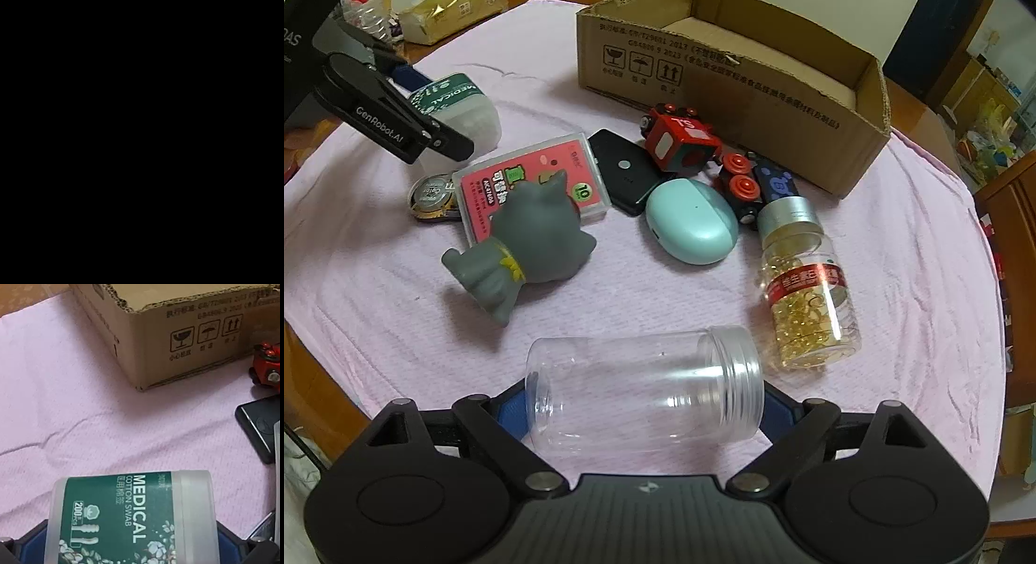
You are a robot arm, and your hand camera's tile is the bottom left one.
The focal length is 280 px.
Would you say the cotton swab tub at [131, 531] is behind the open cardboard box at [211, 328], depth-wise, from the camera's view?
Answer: no
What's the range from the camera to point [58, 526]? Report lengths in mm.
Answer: 126 mm
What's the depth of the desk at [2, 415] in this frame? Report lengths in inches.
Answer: 8.7 in
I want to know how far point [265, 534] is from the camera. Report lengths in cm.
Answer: 15.1 cm
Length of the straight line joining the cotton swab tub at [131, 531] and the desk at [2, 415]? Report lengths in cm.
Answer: 16.2 cm
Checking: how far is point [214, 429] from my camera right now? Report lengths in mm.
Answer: 204 mm
